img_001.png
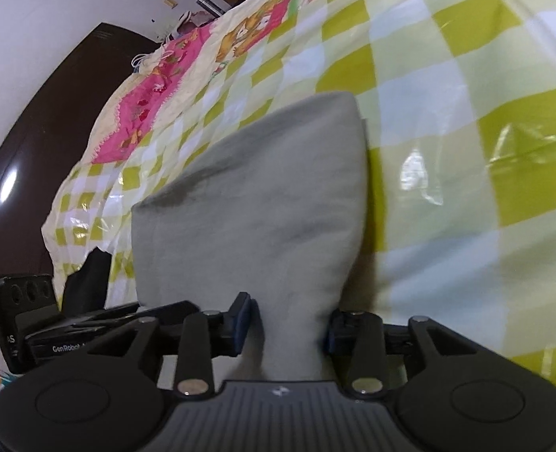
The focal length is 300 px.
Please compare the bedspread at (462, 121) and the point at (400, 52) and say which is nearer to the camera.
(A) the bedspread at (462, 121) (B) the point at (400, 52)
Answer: A
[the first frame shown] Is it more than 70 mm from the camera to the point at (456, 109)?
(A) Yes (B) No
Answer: A
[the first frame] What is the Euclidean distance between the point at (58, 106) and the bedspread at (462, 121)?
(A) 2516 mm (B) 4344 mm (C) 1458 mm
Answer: C
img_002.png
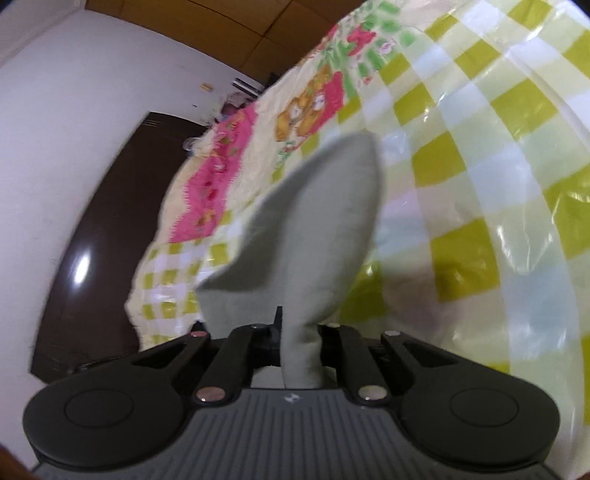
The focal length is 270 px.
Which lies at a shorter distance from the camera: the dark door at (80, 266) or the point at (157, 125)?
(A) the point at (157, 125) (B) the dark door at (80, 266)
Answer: B
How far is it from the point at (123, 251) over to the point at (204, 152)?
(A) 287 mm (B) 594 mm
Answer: B
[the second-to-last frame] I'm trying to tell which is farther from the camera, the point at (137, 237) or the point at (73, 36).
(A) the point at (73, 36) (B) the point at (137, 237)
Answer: A
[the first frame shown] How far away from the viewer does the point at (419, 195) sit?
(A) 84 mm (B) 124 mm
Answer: B
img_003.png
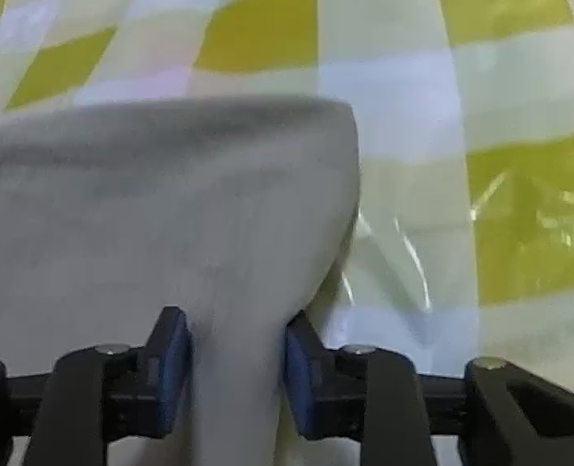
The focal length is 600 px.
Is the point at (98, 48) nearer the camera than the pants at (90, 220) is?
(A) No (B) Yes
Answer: A
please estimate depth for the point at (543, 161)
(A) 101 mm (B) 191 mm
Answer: B
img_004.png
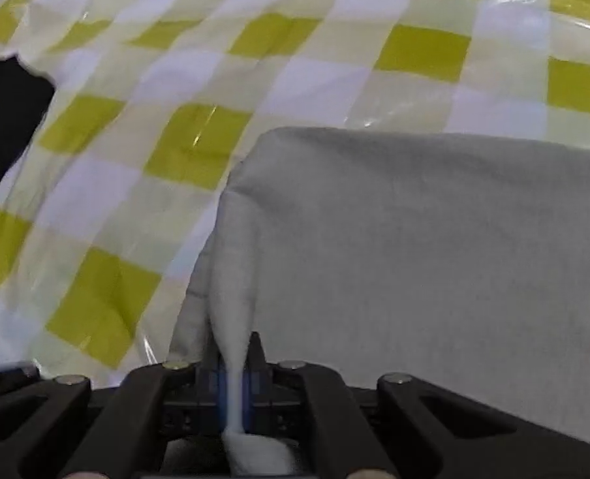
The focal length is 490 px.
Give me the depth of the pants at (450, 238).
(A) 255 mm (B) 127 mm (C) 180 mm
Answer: C
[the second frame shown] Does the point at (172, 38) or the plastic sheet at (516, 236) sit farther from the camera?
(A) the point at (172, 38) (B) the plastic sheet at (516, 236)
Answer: A
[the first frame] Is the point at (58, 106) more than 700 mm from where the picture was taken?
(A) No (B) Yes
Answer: B
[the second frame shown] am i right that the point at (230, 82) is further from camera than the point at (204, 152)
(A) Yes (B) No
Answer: A
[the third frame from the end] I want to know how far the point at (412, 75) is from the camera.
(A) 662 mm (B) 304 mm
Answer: B
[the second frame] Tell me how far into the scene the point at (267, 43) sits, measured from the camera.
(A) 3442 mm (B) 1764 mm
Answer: B
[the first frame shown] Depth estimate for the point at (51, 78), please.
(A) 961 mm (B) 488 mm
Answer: A
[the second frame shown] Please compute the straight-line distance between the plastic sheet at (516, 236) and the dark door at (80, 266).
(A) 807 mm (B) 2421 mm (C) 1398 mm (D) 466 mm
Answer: C
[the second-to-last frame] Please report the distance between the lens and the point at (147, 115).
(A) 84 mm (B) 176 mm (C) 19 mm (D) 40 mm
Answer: B
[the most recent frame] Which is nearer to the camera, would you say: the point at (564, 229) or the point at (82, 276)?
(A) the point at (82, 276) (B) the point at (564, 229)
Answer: B
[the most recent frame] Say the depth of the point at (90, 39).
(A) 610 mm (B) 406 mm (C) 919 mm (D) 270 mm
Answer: B
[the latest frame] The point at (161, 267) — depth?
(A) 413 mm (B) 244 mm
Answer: B
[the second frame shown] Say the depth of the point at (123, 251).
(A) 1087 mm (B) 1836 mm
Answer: A
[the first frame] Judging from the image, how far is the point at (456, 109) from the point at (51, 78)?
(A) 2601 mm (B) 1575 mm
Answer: B
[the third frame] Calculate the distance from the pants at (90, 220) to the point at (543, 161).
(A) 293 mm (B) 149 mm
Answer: B
